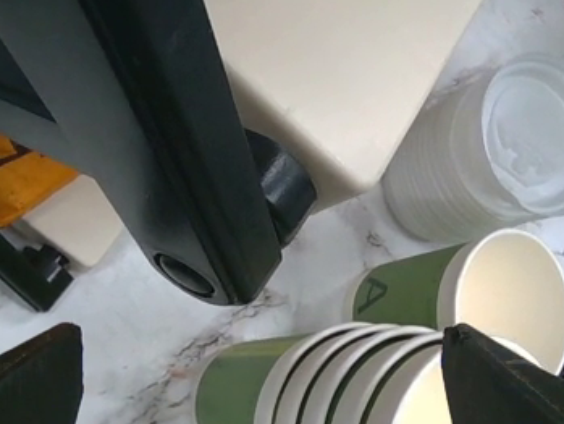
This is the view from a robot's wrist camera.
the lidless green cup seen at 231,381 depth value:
11.6 in
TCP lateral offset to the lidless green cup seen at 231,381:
0.8 in to the left
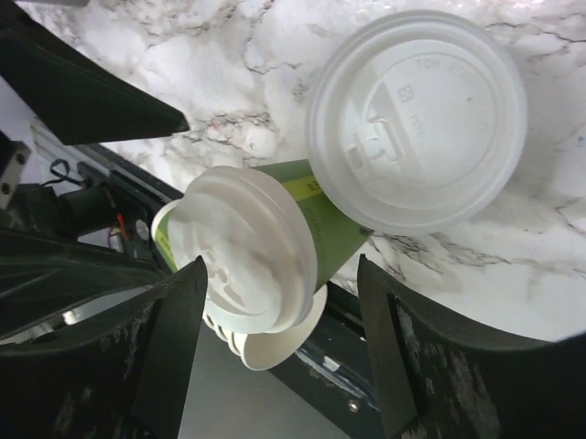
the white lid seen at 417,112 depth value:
6.3 in
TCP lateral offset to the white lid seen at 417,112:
2.4 in to the right
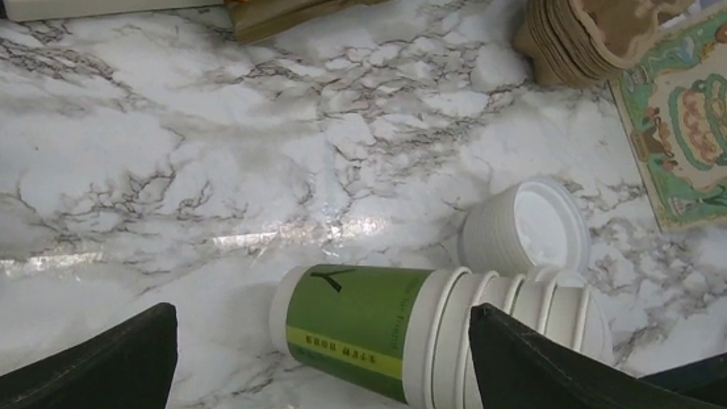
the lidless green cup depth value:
11.1 in
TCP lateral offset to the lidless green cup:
0.6 in to the right
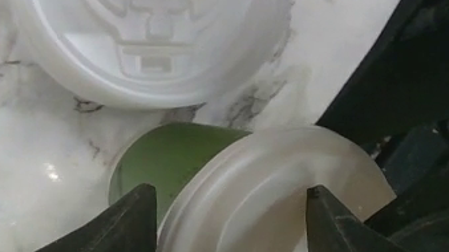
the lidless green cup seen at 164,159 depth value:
7.7 in
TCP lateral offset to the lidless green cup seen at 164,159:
1.1 in to the left
